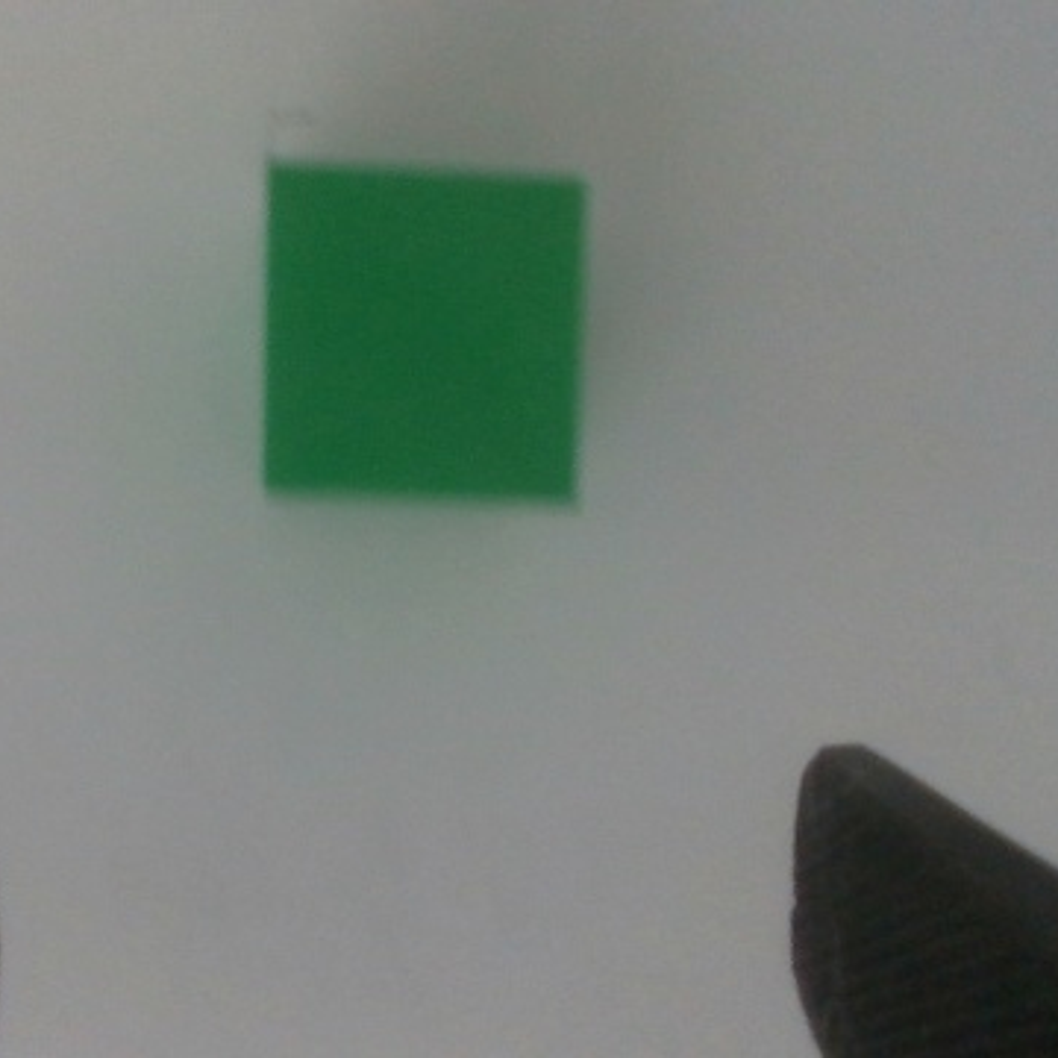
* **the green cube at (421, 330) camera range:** 0.198 m.
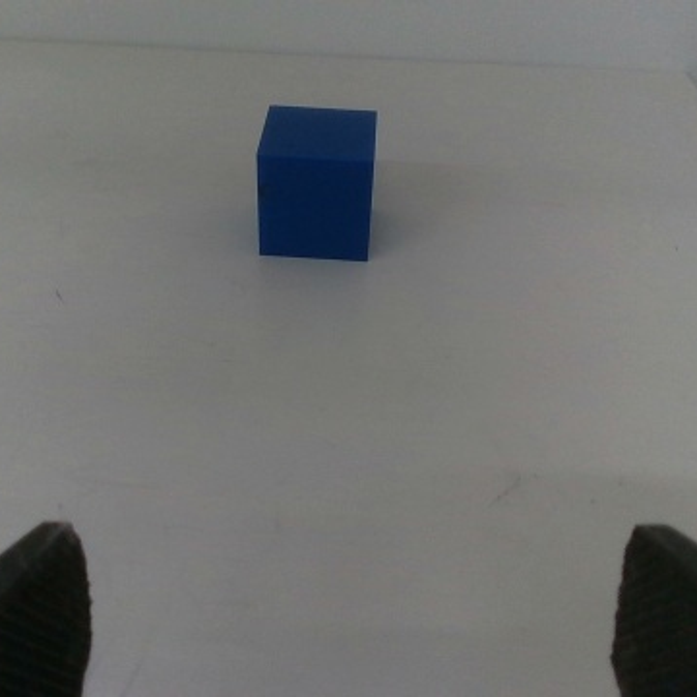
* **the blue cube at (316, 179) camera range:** 0.384 m.
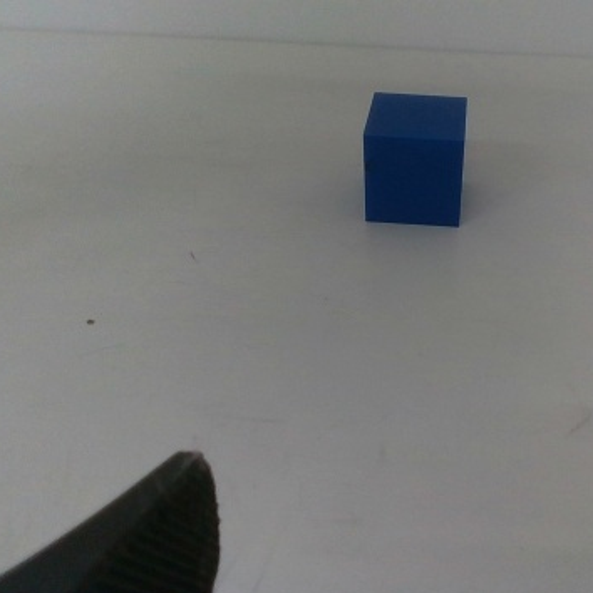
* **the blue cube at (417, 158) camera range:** 0.384 m.
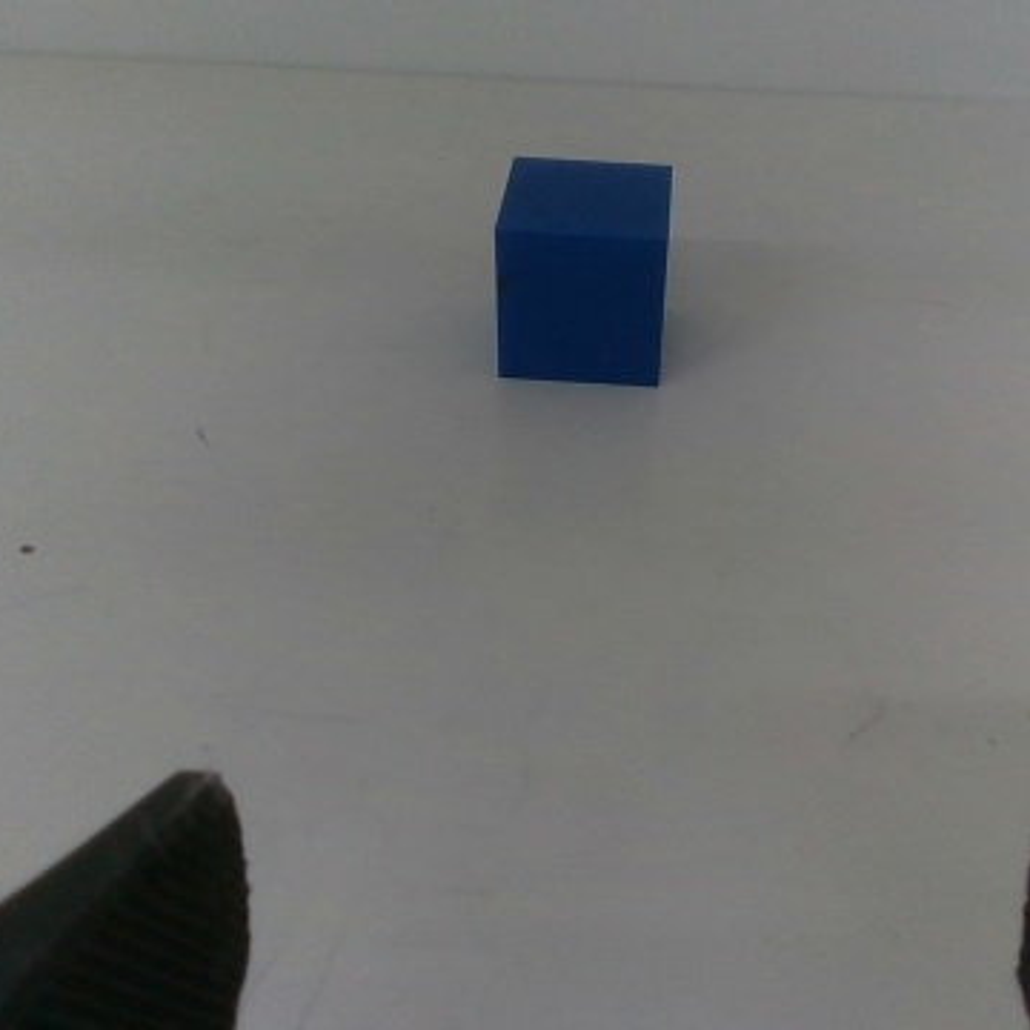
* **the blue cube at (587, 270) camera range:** 0.385 m.
